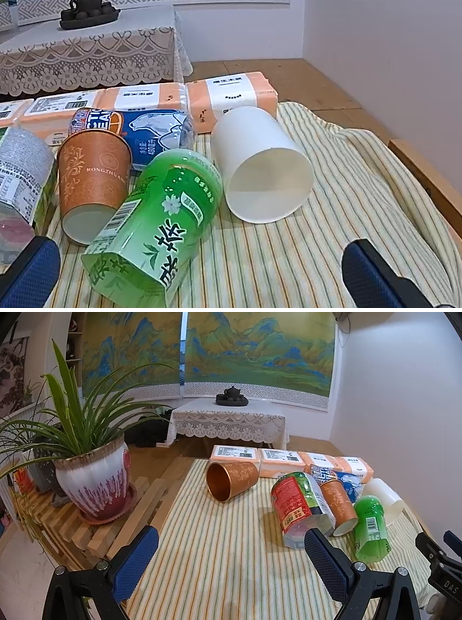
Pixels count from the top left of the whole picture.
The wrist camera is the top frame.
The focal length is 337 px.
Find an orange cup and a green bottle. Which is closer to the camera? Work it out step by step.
Orange cup: at (91, 182), depth ≈ 24.5 cm
Green bottle: at (156, 228), depth ≈ 19.8 cm
Comparison: 19.8 < 24.5
Closer to the camera: green bottle
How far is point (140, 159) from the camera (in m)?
0.314
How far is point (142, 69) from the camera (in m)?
1.060
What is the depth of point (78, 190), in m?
0.240
